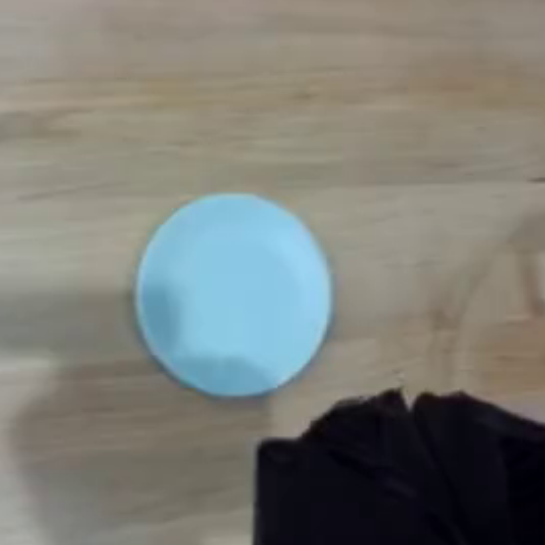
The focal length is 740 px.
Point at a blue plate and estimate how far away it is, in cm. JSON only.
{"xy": [233, 276], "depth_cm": 42.7}
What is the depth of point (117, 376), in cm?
41.2
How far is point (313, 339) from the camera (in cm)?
43.6
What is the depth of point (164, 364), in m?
0.415
